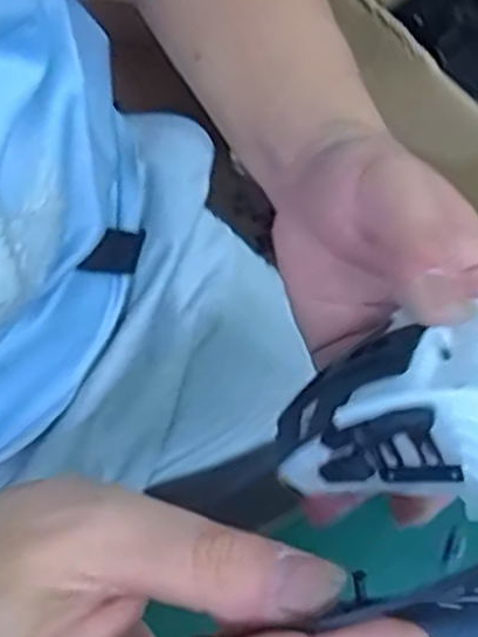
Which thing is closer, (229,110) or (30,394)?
(229,110)

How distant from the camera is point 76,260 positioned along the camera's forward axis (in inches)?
15.06

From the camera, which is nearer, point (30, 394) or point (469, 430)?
point (469, 430)

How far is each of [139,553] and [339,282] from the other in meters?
0.145

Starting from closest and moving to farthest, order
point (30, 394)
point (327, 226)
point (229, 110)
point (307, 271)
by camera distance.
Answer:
point (327, 226), point (307, 271), point (229, 110), point (30, 394)

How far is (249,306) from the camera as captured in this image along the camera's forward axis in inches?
18.47

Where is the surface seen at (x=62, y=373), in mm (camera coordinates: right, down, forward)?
(-94, 30, 416)

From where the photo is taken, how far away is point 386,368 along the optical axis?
22.2cm

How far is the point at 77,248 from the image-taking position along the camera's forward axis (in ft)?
1.244

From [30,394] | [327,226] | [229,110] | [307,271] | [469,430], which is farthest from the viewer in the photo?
[30,394]

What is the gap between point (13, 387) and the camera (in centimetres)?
39.9

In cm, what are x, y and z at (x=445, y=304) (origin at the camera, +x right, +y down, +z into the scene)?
(5.8, -0.4, 21.4)

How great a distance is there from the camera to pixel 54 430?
41.8 cm

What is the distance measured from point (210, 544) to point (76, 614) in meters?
0.037

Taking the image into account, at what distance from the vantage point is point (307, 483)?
238 mm

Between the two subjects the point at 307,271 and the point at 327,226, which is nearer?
the point at 327,226

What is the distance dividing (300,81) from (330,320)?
103mm

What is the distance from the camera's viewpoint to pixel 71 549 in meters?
0.194

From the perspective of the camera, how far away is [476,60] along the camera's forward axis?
609 mm

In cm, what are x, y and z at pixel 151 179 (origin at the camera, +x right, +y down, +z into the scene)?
(-5.2, -8.1, 46.7)

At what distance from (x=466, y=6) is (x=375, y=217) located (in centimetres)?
44.0

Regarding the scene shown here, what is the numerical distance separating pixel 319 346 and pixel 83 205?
0.460 feet

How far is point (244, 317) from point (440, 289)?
25.2 cm
